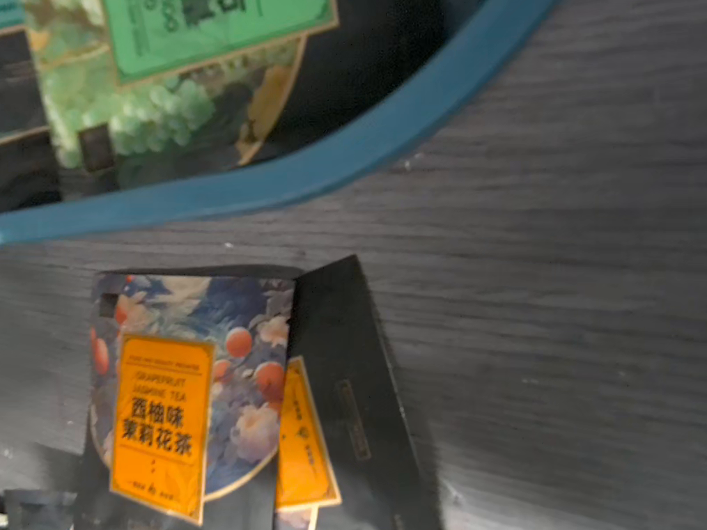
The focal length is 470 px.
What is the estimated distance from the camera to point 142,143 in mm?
101

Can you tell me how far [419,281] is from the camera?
0.425 ft

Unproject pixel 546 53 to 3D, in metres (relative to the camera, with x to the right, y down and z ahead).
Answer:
(0.038, -0.041, 0.121)

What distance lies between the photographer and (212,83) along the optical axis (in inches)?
3.94

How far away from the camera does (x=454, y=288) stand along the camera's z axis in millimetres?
127

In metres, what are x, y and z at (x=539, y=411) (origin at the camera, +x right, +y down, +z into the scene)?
(0.042, 0.033, 0.124)

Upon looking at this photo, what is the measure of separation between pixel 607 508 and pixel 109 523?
5.50 inches

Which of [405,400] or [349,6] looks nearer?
[349,6]

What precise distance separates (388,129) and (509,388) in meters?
0.082

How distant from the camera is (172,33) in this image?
99mm

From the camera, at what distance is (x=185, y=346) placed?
13.1cm

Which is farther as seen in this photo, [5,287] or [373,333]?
[5,287]

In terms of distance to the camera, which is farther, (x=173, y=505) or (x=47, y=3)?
(x=173, y=505)

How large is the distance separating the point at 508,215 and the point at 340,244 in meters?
0.040

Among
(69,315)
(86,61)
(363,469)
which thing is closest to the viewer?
(86,61)

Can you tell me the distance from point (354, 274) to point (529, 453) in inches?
2.28

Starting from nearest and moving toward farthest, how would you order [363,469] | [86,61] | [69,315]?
[86,61]
[363,469]
[69,315]

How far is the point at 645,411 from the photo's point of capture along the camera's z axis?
11.9 cm

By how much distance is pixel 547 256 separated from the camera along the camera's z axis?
0.401 ft

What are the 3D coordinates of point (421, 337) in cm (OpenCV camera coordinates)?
(1.6, 1.8, 13.0)

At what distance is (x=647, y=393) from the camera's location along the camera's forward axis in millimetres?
119

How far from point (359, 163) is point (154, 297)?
0.325 ft

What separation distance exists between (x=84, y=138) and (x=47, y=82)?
0.016 meters
